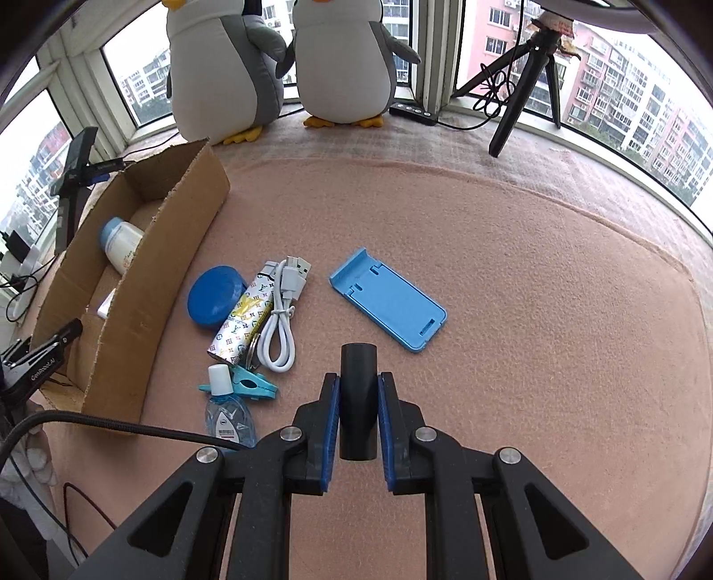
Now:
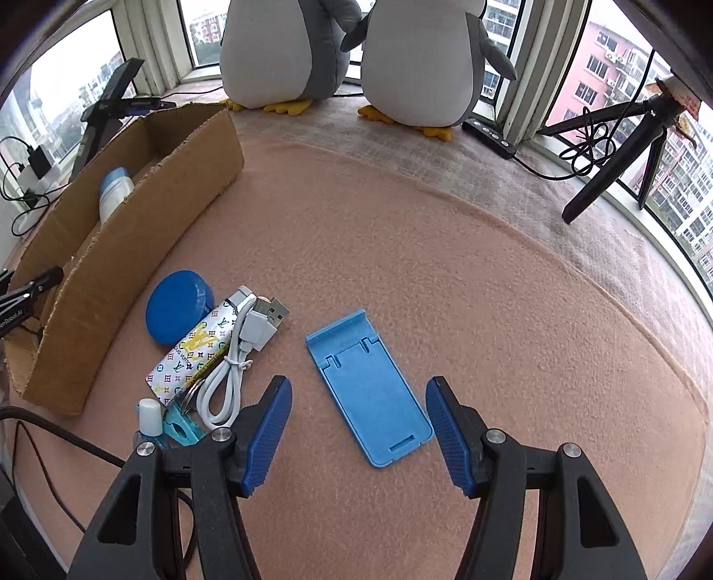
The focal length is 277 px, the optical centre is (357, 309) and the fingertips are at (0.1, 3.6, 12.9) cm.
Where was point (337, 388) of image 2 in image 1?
[365, 305]
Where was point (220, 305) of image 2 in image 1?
[255, 279]
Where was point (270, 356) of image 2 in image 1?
[306, 303]
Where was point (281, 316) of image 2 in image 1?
[306, 269]
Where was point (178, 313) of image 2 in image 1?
[219, 297]
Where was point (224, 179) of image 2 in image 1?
[219, 199]
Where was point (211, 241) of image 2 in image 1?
[225, 244]
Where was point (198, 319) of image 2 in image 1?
[239, 294]
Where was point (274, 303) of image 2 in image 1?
[299, 260]
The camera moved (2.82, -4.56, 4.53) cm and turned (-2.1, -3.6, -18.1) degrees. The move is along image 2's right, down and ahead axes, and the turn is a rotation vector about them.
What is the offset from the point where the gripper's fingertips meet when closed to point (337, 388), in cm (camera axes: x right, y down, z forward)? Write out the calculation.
In image 1: (365, 305)
Lens distortion: small
With the camera's turn undone = (365, 305) rotated by (2.1, 3.6, 18.1) degrees = (385, 300)
Parallax in y = 300 - 388 = -88 px
Pixels from centre = 300 - 309 = -9 px
Depth = (focal length × move down - pixels from centre × move ahead) / parallax = (277 × (-4.56) - (-9) × 4.53) / (-88) = (-1263.12 - (-40.77)) / (-88) = -1222.35 / (-88) = 13.9 cm
Right of the camera ≈ -1.1 cm
Down from the camera ≈ 4.1 cm
From the fingertips = (right, down, depth) - fingertips = (-1.1, 4.1, 13.9) - (0.1, 3.6, 12.9) = (-1.2, 0.5, 1.0) cm
Would closing now pinch that exact spot? maybe
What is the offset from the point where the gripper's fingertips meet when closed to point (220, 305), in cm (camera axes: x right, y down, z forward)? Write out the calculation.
In image 1: (255, 279)
Lens distortion: too large to triangulate
Estimated depth ≈ 14.2 cm
Right of the camera ≈ -7.7 cm
Down from the camera ≈ -0.2 cm
From the fingertips = (right, down, depth) - fingertips = (-7.7, -0.2, 14.2) - (0.1, 3.6, 12.9) = (-7.8, -3.8, 1.3) cm
Would closing now pinch that exact spot? no
